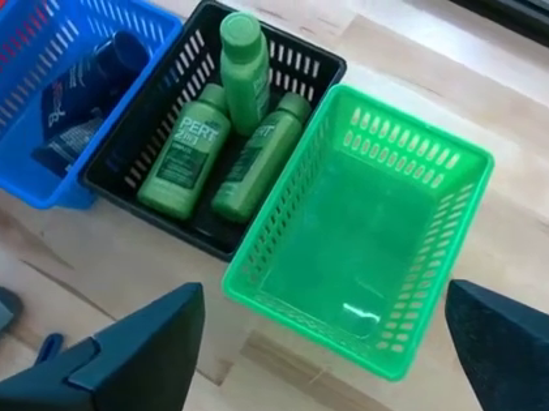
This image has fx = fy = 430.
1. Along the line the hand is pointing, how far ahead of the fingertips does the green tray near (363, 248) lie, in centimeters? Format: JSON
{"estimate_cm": 18.6}
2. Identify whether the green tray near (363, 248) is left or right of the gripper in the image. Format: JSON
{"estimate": "right"}
